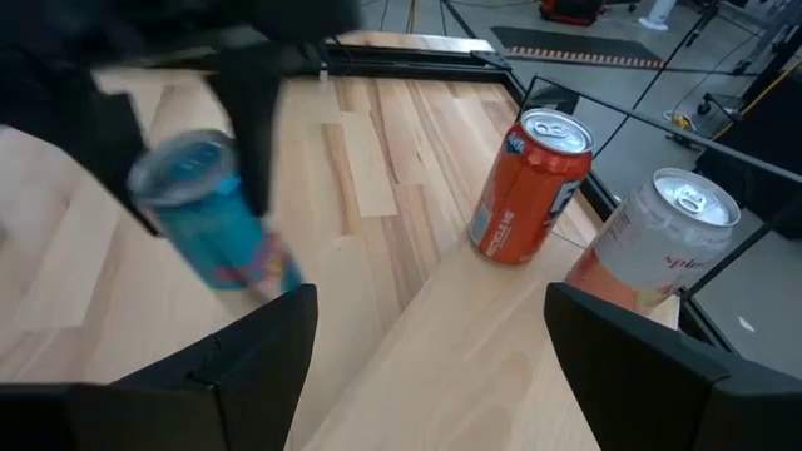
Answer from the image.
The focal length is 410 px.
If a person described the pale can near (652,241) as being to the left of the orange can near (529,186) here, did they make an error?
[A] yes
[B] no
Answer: [A] yes
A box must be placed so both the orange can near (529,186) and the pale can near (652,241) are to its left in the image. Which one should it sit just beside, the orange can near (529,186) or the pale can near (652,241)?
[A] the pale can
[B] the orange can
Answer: [A] the pale can
